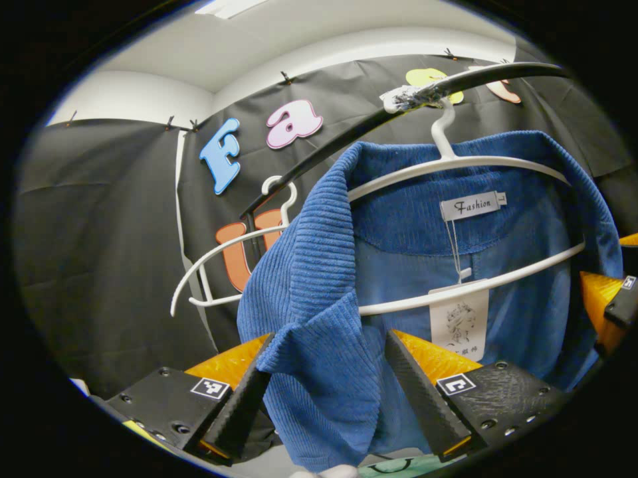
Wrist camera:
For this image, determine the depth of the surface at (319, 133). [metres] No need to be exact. 0.58
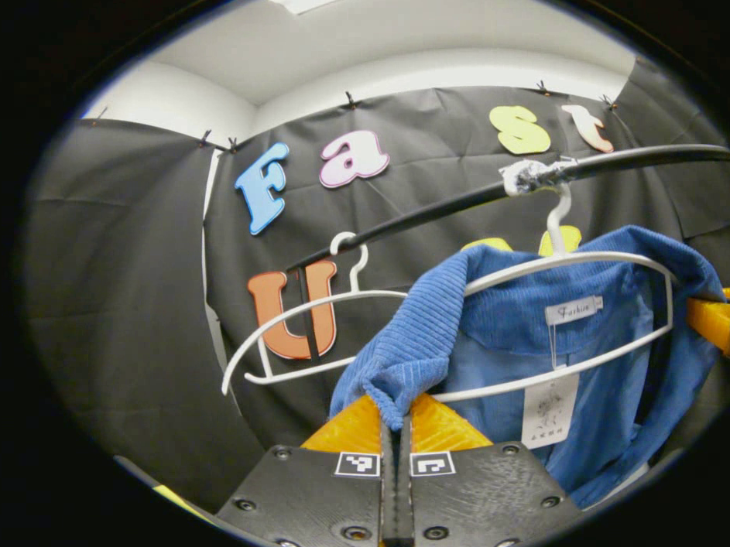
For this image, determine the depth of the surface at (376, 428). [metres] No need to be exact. 0.09
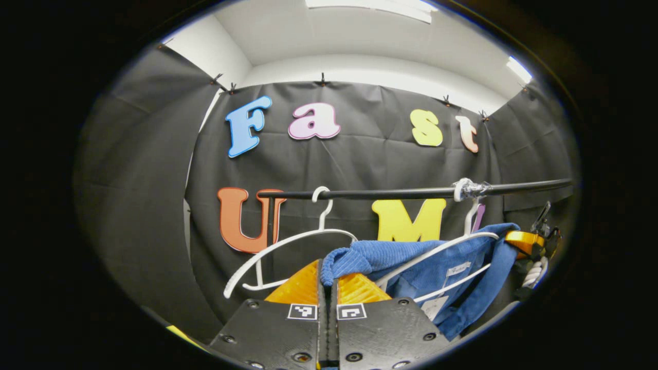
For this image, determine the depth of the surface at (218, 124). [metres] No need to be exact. 0.61
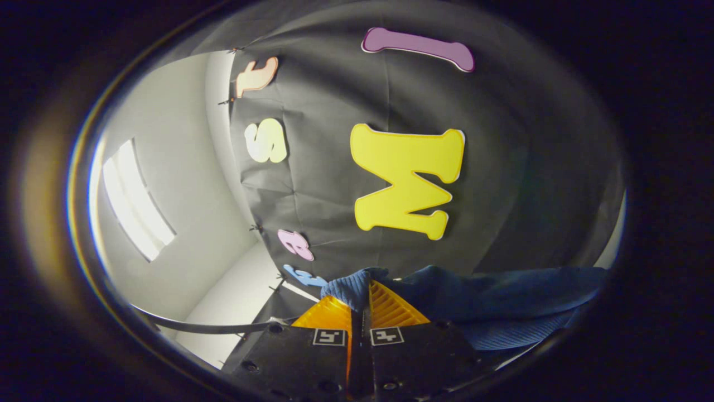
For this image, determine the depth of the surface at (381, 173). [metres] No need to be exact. 0.47
